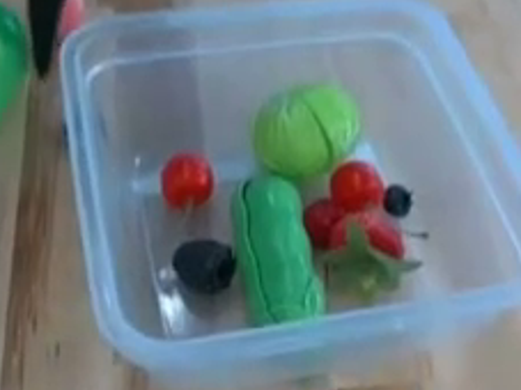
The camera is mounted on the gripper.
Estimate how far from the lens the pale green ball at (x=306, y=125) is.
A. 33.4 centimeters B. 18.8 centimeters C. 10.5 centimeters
A.
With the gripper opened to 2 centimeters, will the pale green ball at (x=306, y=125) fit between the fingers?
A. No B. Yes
A.
